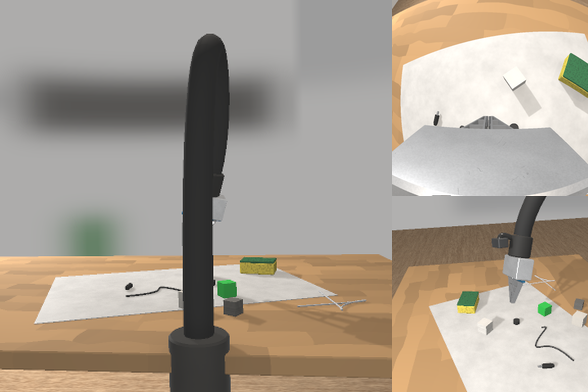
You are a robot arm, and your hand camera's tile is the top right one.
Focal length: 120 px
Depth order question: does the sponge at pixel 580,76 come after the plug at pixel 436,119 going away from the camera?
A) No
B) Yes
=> A
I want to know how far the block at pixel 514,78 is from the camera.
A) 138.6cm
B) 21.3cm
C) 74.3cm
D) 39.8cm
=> B
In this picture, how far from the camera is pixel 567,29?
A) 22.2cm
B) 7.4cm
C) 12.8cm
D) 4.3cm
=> A
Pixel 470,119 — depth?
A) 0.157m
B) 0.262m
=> B
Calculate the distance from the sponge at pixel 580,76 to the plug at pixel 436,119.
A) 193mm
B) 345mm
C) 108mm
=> B
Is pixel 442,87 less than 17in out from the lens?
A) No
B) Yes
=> B
